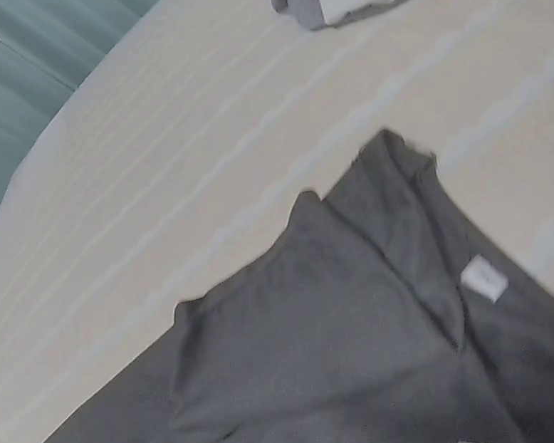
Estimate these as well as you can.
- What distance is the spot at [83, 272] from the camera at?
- Estimated at 41.7 cm.
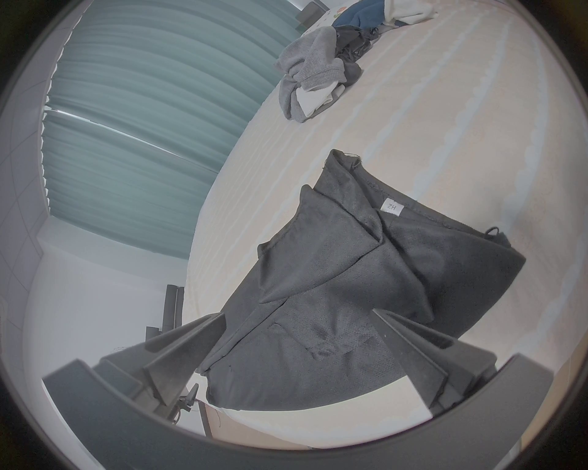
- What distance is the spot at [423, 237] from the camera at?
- Estimated at 10.1 cm.
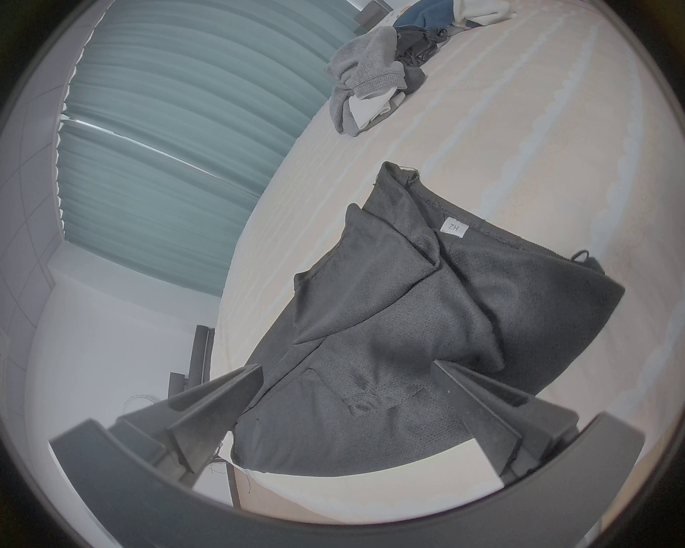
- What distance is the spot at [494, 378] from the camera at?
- Estimated at 7.0 cm.
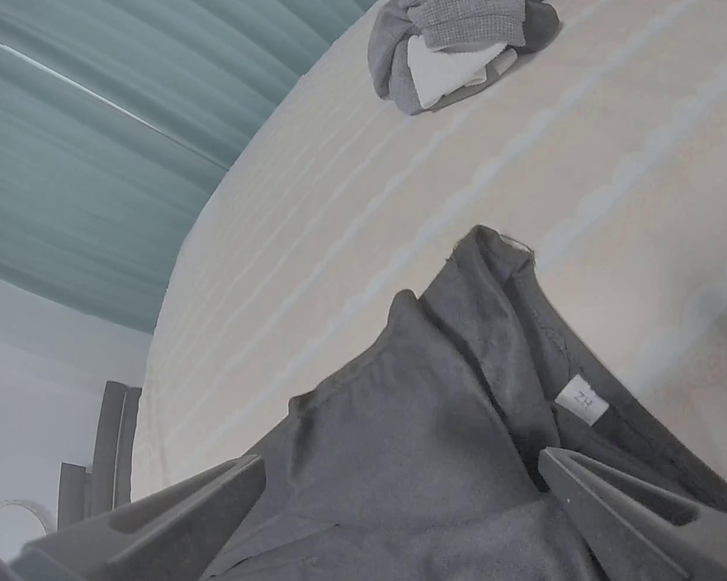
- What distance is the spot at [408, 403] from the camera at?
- Estimated at 16.5 cm.
